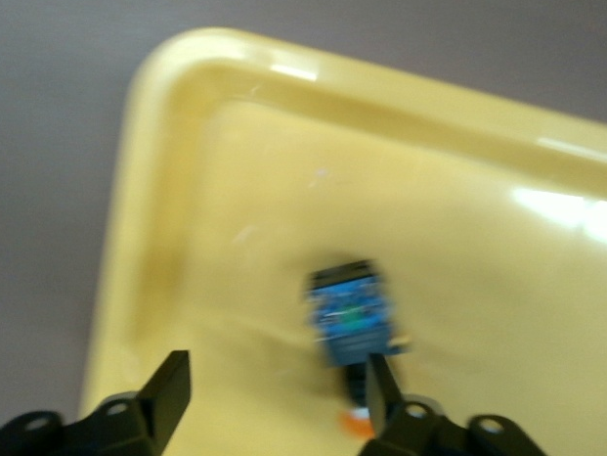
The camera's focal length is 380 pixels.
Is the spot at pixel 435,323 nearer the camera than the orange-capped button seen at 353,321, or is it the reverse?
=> orange-capped button seen at 353,321
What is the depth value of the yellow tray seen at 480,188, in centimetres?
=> 18.2
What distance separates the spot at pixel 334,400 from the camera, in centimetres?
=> 21.0
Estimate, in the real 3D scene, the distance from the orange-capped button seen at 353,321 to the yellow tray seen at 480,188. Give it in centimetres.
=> 8.9
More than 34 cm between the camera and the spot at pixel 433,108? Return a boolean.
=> False
